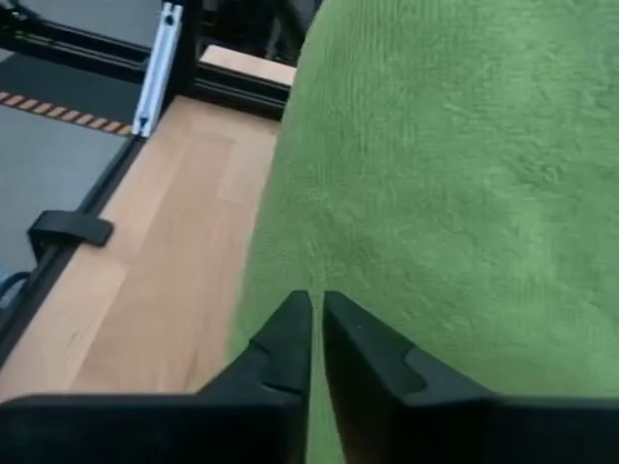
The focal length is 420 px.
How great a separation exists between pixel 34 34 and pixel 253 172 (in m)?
0.336

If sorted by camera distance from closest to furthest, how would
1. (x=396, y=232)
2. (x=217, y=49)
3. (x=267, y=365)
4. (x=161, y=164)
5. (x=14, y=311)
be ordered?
(x=267, y=365), (x=396, y=232), (x=14, y=311), (x=161, y=164), (x=217, y=49)

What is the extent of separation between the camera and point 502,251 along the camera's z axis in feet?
0.500

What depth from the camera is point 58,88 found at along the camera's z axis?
178.9 cm

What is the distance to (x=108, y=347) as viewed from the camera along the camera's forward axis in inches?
10.45

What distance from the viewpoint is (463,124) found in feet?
0.492

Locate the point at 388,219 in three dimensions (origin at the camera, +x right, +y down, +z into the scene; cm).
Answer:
(2.7, -0.4, 14.9)

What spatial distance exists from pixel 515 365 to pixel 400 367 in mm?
106

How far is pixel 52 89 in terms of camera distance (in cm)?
176.8

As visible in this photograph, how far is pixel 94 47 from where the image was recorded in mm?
507

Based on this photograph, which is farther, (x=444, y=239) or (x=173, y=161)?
(x=173, y=161)

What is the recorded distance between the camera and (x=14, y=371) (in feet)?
0.776

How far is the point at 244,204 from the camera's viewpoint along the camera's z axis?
40.6 centimetres

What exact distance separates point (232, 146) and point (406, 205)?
35.2 centimetres

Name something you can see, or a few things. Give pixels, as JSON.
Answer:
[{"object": "green towel", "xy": [316, 264]}]

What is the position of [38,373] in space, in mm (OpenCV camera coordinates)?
(-165, 86, 240)

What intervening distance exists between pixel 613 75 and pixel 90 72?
0.529 meters

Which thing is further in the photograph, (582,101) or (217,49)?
(217,49)
